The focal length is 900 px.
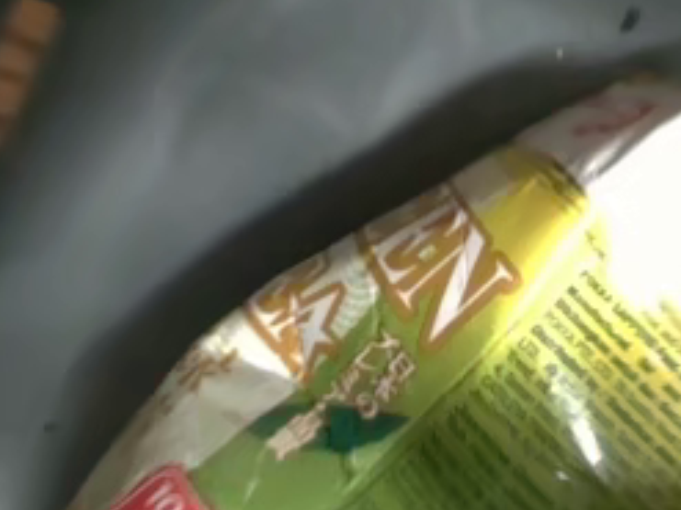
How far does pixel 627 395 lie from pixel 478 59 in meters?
0.06

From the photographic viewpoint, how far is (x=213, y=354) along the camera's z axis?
0.390 ft

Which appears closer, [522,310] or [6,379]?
[522,310]

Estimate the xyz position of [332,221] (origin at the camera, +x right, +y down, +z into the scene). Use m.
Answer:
(-0.001, -0.005, 0.143)

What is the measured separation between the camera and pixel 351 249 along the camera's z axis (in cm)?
11.4

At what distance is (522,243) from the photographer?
3.86 inches

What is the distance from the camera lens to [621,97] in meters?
0.11

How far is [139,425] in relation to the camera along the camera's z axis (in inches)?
4.71

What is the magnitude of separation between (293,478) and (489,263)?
0.04 metres

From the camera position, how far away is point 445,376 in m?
0.10

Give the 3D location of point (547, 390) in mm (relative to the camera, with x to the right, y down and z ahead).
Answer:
(23, 15, 99)

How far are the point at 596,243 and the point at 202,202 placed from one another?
67 mm

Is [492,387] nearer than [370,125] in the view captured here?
Yes

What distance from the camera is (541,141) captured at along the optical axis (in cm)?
10.8

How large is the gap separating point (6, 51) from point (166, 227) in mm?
39

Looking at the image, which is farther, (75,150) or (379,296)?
(75,150)

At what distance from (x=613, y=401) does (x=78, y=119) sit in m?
0.09

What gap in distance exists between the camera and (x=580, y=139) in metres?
0.10

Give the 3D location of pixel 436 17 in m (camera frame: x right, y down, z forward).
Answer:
(0.015, -0.036, 0.137)

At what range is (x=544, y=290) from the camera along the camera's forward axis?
9.8cm
